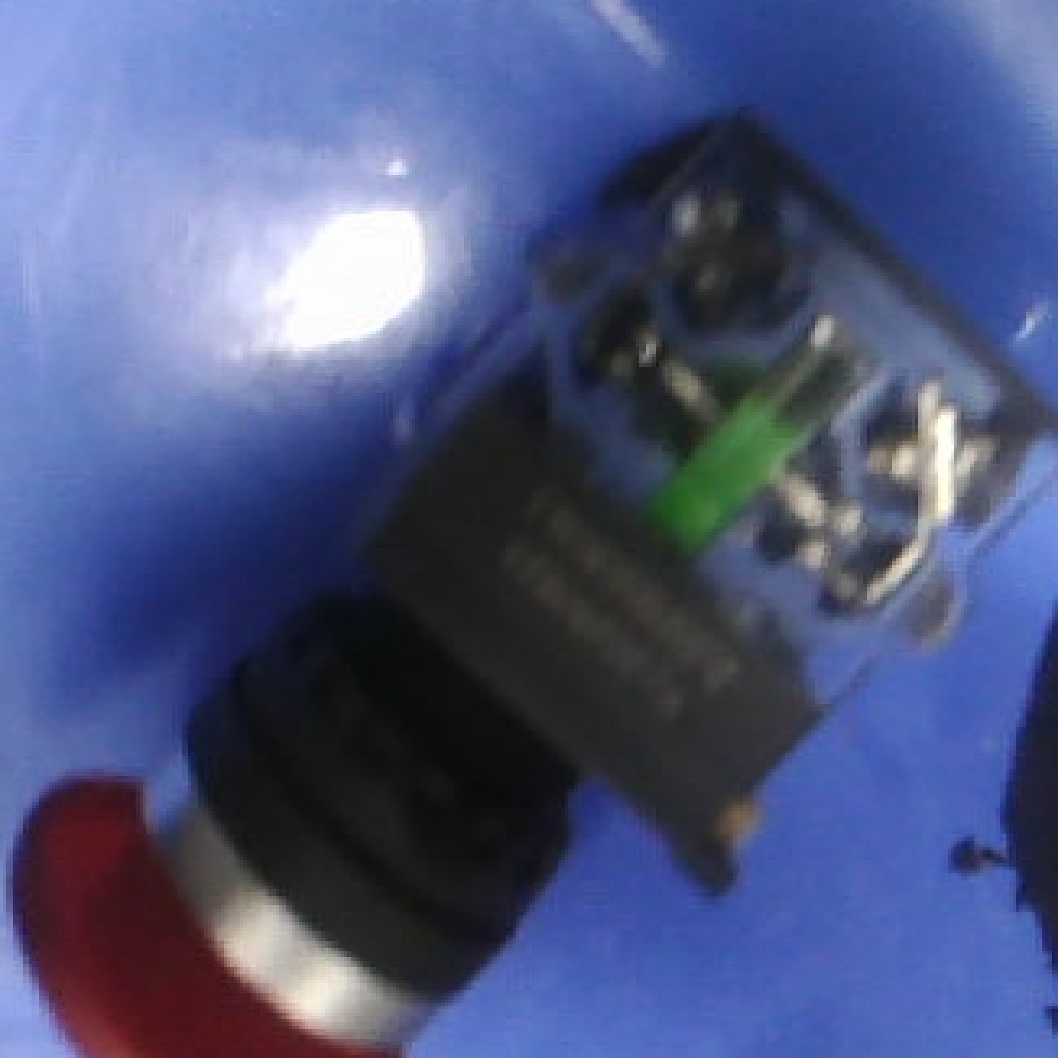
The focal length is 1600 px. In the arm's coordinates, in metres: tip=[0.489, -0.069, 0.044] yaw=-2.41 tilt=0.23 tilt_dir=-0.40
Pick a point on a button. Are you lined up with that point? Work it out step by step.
Button: at (491, 741)
Spot straight below the gripper: (450, 834)
Gap right in the image ≈ 0.003 m
Gap up in the image ≈ 0.011 m
Image right, in the arm's axes = (cos(yaw), sin(yaw)) = (cos(-2.41), sin(-2.41)) = (-0.744, -0.668)
Image up, in the arm's axes = (-sin(yaw), cos(yaw)) = (0.668, -0.744)
Move = gap right × image right + gap up × image up = 0.003 × (-0.744, -0.668) + 0.011 × (0.668, -0.744) = (0.005, -0.010) m
Goal = tip + move = (0.489, -0.069) + (0.005, -0.010) = (0.494, -0.079) m
Length of the move = √(0.005² + (-0.010)²) = 0.011 m
Lined up (within 0.02 m)? 0.011 < 0.02, so yes
